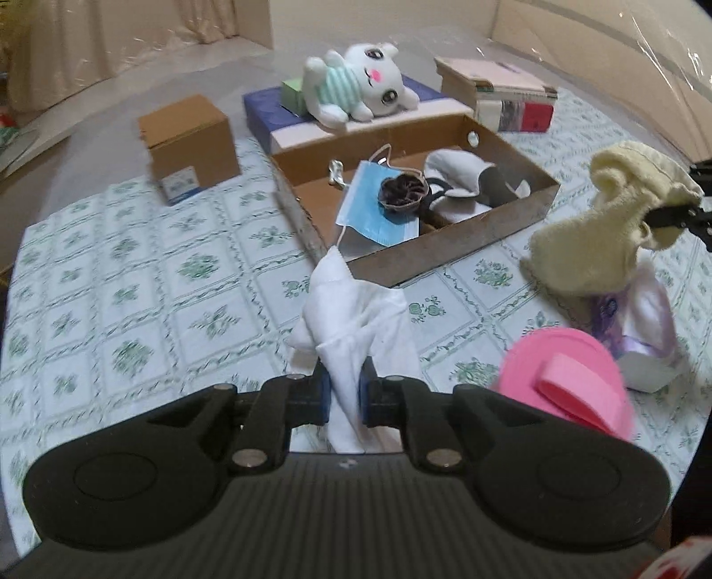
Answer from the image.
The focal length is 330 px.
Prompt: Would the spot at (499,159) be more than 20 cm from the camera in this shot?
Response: Yes

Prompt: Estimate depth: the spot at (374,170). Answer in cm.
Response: 44 cm

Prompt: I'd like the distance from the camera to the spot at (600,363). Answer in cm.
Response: 15 cm

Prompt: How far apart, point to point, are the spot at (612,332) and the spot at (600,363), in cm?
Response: 16 cm

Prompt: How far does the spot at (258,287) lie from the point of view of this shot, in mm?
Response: 345 mm

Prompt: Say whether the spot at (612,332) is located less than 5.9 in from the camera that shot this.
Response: No

